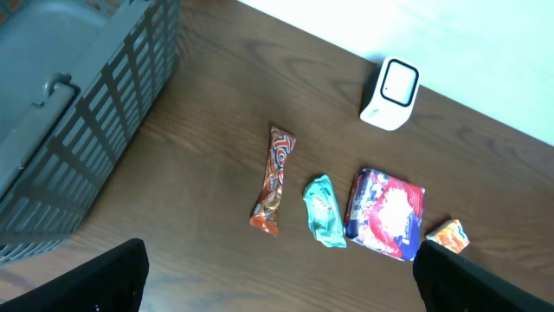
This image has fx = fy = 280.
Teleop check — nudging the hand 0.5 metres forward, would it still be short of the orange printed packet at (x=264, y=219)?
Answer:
No.
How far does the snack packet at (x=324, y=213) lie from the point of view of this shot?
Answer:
0.464 metres from the camera.
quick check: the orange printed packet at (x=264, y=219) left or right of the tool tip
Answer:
Looks like left.
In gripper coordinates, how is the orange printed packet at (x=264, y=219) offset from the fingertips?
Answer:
Shift 0.022 metres to the left, 0.213 metres down and 0.284 metres forward.
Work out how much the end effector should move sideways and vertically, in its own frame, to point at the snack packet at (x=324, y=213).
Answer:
Aligning the claw with the snack packet at (x=324, y=213) in the gripper frame takes 0.075 metres to the right and 0.217 metres down.
